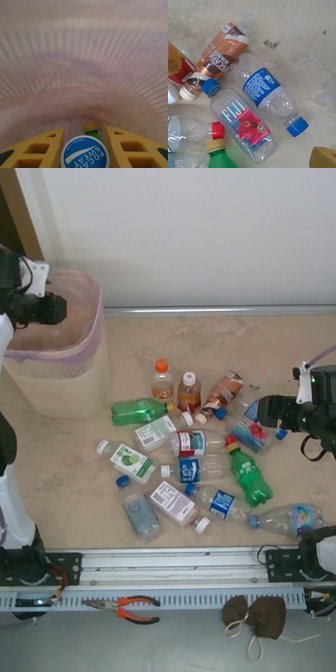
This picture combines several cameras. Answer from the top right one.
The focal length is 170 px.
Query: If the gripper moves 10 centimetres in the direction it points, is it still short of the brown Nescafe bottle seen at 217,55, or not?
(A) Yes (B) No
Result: (A)
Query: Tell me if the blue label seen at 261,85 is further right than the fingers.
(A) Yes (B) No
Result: (A)
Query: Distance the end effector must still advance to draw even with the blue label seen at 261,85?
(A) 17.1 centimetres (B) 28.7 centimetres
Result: (A)
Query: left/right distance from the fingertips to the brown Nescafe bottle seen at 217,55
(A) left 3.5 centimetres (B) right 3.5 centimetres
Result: (A)
